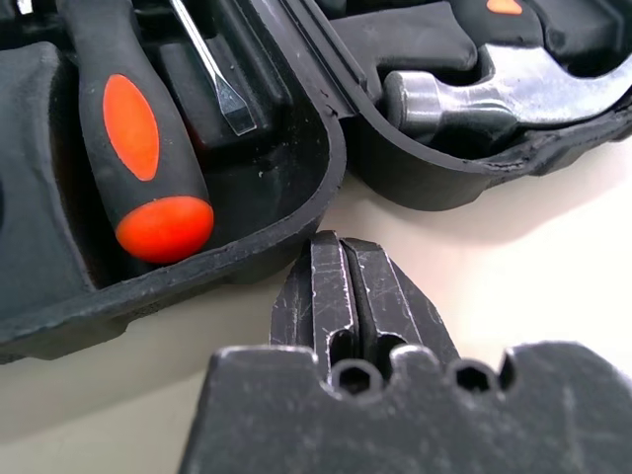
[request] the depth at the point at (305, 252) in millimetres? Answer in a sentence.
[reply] Its depth is about 85 mm.
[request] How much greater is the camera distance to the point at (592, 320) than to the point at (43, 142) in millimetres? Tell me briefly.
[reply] 24 mm farther.
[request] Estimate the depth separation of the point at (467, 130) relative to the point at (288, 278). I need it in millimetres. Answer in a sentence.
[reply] The gap is 37 mm.
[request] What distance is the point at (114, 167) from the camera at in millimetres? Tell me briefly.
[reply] Roughly 91 mm.
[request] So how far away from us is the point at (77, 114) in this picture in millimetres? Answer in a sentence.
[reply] That's 104 mm.
